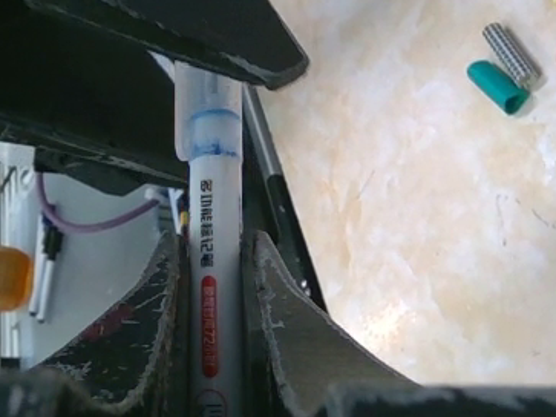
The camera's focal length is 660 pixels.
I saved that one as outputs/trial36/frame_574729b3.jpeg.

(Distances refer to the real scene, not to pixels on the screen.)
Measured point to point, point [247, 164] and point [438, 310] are 8in apart.
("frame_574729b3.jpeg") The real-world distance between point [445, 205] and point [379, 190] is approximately 2in.
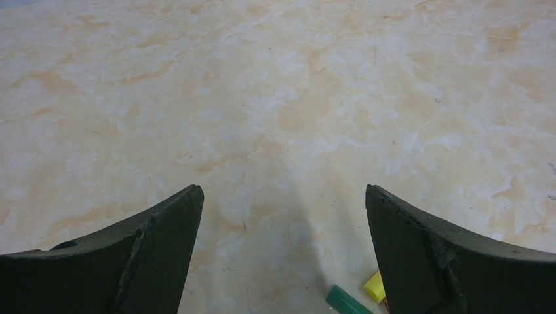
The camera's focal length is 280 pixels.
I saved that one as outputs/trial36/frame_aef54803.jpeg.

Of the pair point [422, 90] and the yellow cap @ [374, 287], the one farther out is point [422, 90].
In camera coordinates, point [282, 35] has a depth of 12in.
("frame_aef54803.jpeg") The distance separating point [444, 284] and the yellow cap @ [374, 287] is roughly 4in.
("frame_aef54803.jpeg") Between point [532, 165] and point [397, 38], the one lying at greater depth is point [397, 38].
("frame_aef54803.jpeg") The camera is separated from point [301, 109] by 10in.
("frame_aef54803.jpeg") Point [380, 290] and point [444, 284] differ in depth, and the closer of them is point [444, 284].
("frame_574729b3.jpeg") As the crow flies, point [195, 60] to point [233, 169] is 1in.
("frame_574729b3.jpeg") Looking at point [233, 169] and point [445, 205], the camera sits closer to point [233, 169].
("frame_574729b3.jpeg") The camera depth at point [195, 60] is 5in.
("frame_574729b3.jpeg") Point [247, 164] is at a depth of 19in.
